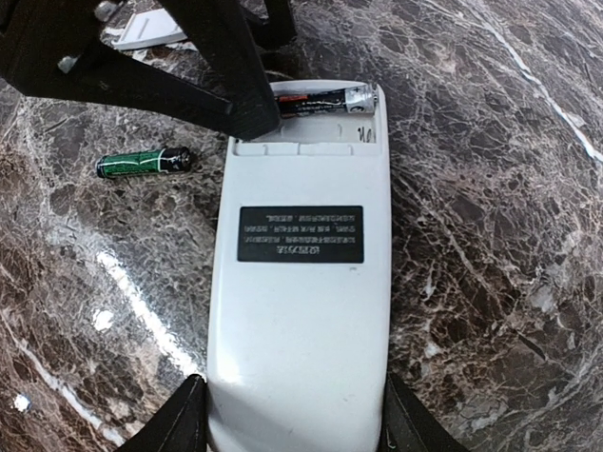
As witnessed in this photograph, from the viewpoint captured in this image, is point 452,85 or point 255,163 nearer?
point 255,163

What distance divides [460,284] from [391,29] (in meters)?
0.122

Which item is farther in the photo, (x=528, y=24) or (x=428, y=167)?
(x=528, y=24)

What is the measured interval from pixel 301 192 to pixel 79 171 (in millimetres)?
109

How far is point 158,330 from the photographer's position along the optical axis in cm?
10.7

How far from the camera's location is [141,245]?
0.381ft

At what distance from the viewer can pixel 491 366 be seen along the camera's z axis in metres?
0.097

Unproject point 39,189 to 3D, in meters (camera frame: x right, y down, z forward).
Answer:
(-0.132, -0.018, 0.127)

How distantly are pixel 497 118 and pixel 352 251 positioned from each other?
0.096m

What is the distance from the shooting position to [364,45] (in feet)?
0.443

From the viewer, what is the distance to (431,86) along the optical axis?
12.7 centimetres

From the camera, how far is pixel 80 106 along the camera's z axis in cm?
13.9

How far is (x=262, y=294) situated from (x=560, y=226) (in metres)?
0.123

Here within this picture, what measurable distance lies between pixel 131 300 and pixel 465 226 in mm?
129

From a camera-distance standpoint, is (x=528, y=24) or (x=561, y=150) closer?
(x=561, y=150)

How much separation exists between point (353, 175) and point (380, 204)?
0.040ft

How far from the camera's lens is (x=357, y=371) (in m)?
0.084

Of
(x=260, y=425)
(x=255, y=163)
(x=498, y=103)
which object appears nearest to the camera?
(x=260, y=425)

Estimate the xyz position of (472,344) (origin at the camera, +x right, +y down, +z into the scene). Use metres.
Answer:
(0.061, 0.042, 0.100)

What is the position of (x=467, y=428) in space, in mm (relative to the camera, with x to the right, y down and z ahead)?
(60, 73, 92)

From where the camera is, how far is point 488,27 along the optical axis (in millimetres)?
137

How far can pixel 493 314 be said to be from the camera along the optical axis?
10.2cm

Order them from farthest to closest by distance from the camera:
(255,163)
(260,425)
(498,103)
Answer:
1. (498,103)
2. (255,163)
3. (260,425)
